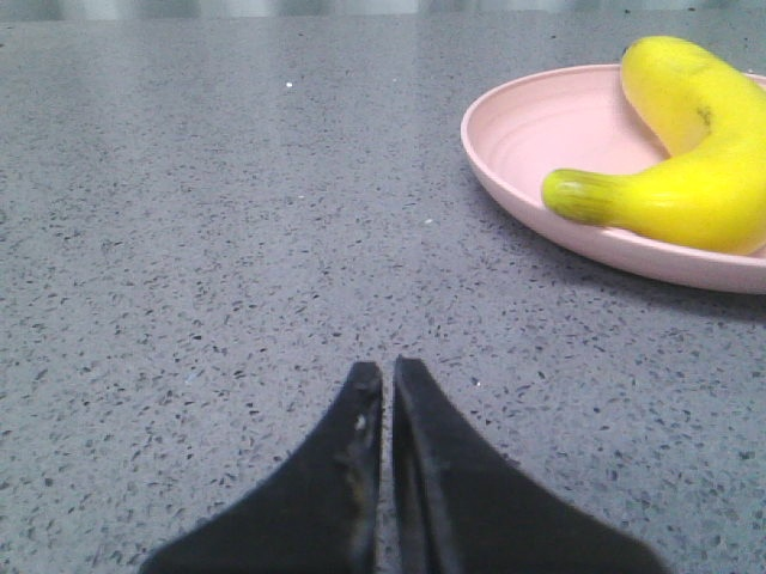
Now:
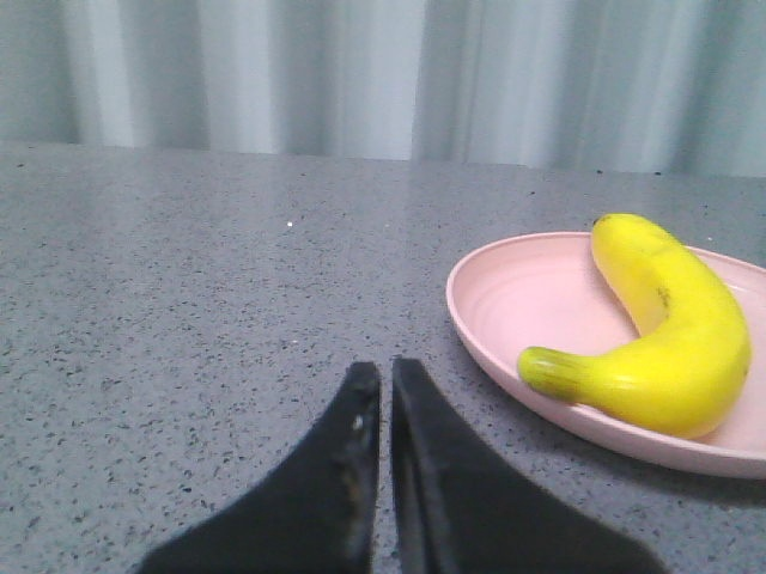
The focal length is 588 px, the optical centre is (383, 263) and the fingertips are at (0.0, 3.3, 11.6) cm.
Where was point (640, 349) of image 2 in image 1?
[681, 165]
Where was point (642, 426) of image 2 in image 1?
[682, 244]
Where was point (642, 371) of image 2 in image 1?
[684, 186]
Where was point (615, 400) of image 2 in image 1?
[652, 218]
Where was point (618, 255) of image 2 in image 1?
[652, 80]
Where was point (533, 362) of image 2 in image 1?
[559, 185]
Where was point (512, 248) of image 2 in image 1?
[533, 86]
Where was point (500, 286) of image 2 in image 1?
[521, 128]
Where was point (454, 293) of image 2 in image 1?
[469, 133]
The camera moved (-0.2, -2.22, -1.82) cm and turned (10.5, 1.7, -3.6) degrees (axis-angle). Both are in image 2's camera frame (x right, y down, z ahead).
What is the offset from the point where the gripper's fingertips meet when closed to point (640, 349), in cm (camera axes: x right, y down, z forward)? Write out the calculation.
Match in image 1: (681, 165)
Lens distortion: small
Corrected for the turn = (681, 165) rotated by (-10.5, -1.7, 3.6) degrees = (658, 292)
Disparity in y = 292 − 349 = -57 px
Pixels from centre = 292 − 263 = 29 px
Depth = (focal length × move down − pixels from centre × move ahead) ÷ disparity = (588 × (-2.22) − 29 × (-1.82)) ÷ (-57) = (-1305.36 − (-52.78)) ÷ (-57) = -1252.58 ÷ (-57) = 22.0 cm
Right of the camera = (x − centre x) × depth ÷ focal length = (640 − 383) × 22.0 ÷ 588 = 9.6 cm
Down from the camera = (y − centre y) × depth ÷ focal length = (349 − 263) × 22.0 ÷ 588 = 3.2 cm
Offset = (right, down, depth) − fingertips = (9.6, 3.2, 22.0) − (0.0, 3.3, 11.6) = (9.6, -0.1, 10.4) cm
Is that point where the fingertips would close? no
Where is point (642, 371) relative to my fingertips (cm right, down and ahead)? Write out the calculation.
Match in image 1: (684, 186)
Lens distortion: small
Corrected for the turn = (684, 186) rotated by (-10.5, -1.7, 3.6) degrees = (662, 313)
Disparity in y = 313 − 371 = -58 px
Pixels from centre = 313 − 263 = 50 px
Depth = (focal length × move down − pixels from centre × move ahead) ÷ disparity = (588 × (-2.22) − 50 × (-1.82)) ÷ (-58) = (-1305.36 − (-91)) ÷ (-58) = -1214.36 ÷ (-58) = 20.9 cm
Right of the camera ≈ 9.1 cm
Down from the camera ≈ 3.8 cm
Offset = (right, down, depth) − fingertips = (9.1, 3.8, 20.9) − (0.0, 3.3, 11.6) = (9.1, 0.5, 9.3) cm
Is that point where the fingertips would close? no
